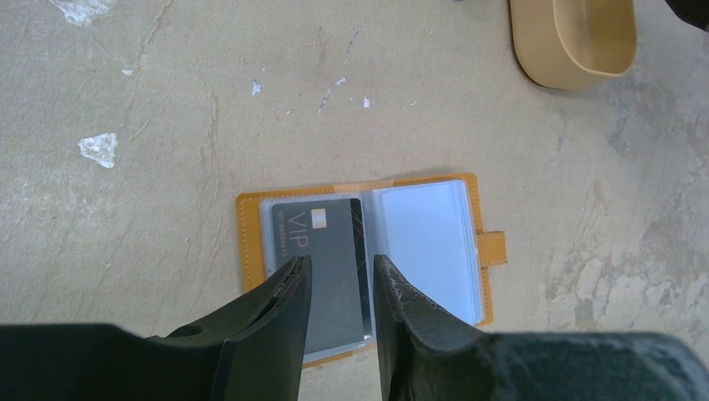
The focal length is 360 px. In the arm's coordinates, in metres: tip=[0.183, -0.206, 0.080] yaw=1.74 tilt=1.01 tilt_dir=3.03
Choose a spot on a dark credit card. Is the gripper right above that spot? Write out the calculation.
Dark credit card: at (318, 230)
Going straight down, the gripper lands at: (297, 259)
Gap right in the image ~ 0.009 m
Gap up in the image ~ 0.017 m
Image right, in the arm's axes = (cos(yaw), sin(yaw)) = (cos(1.74), sin(1.74)) = (-0.168, 0.986)
Image up, in the arm's axes = (-sin(yaw), cos(yaw)) = (-0.986, -0.168)
Move = gap right * image right + gap up * image up = 0.009 * (-0.168, 0.986) + 0.017 * (-0.986, -0.168) = (-0.018, 0.006) m
Target = tip + move = (0.183, -0.206) + (-0.018, 0.006) = (0.165, -0.200) m
Length of the move = sqrt((-0.018)**2 + 0.006**2) = 0.019 m
Lined up (within 0.02 m)? 0.019 < 0.02, so yes
